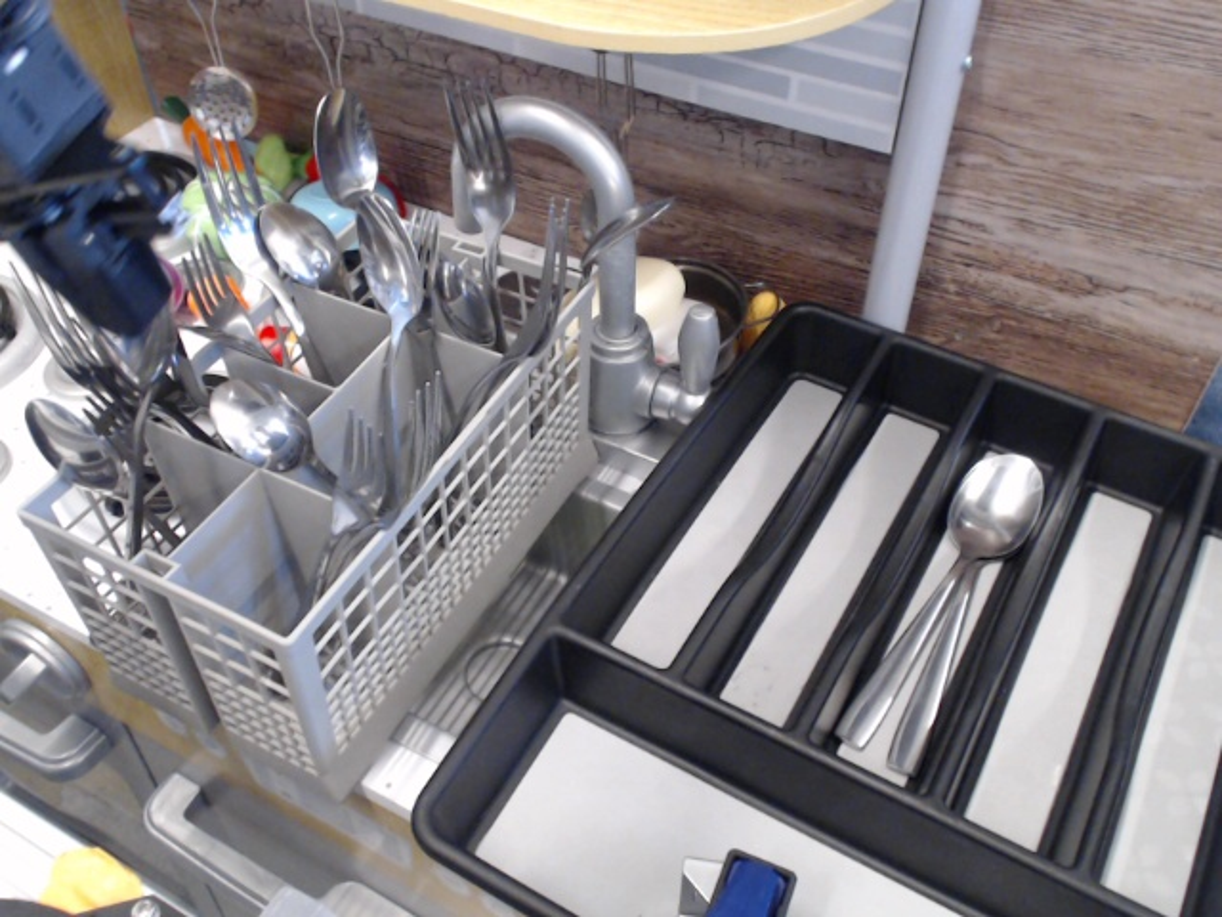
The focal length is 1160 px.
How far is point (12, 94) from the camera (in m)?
0.36
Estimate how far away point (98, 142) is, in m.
0.38
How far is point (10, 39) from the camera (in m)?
0.36
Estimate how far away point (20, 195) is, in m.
0.38
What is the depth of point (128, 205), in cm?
38.5
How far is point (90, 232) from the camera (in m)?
0.38
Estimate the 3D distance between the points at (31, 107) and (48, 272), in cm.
6.1
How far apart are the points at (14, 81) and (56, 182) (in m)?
0.03
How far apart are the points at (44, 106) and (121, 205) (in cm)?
3.7
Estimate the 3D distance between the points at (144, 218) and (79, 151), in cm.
3.0
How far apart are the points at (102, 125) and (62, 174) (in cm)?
2.5
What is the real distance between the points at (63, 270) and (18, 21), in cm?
8.4
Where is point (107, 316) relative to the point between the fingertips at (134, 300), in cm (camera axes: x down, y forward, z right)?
0.6, -0.4, -0.8
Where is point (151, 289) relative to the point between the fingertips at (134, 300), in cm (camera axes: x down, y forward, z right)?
-0.3, -0.8, 0.9
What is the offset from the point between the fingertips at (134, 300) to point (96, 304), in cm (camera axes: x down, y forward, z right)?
0.3, -0.9, -1.0
